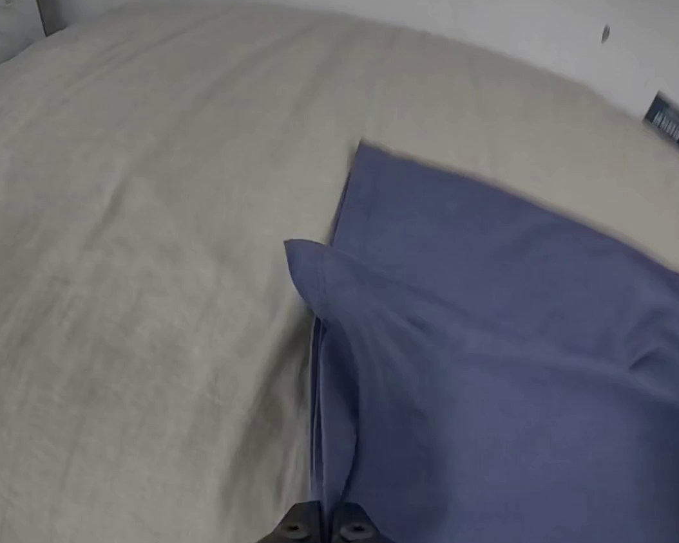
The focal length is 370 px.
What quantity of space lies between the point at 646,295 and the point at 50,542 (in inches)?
19.12

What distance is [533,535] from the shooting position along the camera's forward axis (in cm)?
13.8

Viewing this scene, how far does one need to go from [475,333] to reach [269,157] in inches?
8.38

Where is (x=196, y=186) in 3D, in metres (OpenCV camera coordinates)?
(-0.109, -0.069, 0.269)

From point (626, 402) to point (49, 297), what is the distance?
0.40 m

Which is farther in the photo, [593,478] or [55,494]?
[593,478]

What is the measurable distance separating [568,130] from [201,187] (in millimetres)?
529

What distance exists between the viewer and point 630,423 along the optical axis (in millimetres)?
180

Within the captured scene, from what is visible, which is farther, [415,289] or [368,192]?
[368,192]

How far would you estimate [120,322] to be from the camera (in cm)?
19.3

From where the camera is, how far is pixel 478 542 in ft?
0.45

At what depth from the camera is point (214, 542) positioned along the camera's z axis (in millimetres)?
130

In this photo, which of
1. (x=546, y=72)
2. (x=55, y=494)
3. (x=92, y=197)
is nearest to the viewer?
(x=55, y=494)

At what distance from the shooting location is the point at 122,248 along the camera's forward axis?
0.23m

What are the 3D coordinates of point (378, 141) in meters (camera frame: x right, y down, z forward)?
(0.037, -0.124, 0.336)

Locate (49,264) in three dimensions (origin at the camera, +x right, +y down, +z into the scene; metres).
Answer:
(-0.208, -0.016, 0.212)

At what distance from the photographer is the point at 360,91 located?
408 millimetres

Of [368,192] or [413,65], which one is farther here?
[413,65]

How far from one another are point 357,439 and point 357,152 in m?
0.24

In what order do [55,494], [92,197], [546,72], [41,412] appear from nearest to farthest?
[55,494] < [41,412] < [92,197] < [546,72]

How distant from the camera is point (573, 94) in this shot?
660 mm

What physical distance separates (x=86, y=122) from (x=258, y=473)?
406 mm

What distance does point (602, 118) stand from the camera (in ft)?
2.00
